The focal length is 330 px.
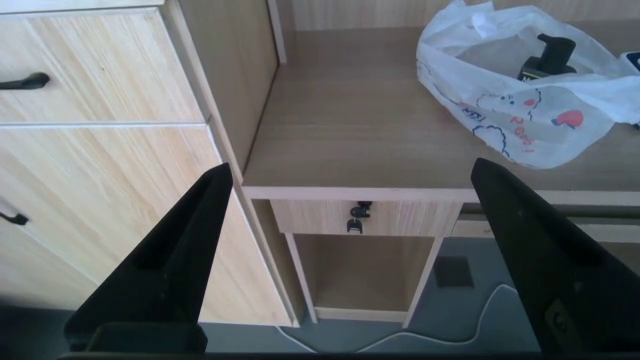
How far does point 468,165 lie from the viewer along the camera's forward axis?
44.8cm

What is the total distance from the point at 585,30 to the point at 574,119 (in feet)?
1.465

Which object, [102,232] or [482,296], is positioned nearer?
[102,232]

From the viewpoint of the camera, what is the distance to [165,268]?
0.082 metres

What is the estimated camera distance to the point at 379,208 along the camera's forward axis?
47.6 centimetres

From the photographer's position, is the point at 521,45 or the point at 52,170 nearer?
the point at 52,170

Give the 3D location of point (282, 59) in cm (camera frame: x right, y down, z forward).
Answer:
(-7.6, -24.8, 61.5)

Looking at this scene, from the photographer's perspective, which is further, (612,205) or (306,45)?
(306,45)

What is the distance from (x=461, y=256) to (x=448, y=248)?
0.047 metres

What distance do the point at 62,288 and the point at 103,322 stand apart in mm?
967

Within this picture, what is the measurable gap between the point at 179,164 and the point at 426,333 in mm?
855

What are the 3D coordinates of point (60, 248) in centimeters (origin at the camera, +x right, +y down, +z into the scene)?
(-51.1, 11.4, 62.6)

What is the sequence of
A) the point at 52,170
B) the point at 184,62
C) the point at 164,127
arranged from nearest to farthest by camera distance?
the point at 184,62 → the point at 164,127 → the point at 52,170

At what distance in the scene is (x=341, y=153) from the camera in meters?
0.477

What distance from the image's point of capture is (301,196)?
0.453 meters

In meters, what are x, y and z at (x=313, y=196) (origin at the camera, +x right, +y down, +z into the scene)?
(-0.012, 0.010, 0.451)

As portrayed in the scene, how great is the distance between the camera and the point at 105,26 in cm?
29.1

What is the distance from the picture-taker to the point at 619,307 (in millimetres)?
68

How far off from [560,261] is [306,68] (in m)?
0.589

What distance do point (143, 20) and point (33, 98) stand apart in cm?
18.4

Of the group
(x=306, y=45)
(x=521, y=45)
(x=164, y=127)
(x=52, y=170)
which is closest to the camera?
(x=164, y=127)

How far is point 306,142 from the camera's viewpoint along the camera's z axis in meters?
0.493

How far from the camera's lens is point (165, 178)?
17.66 inches
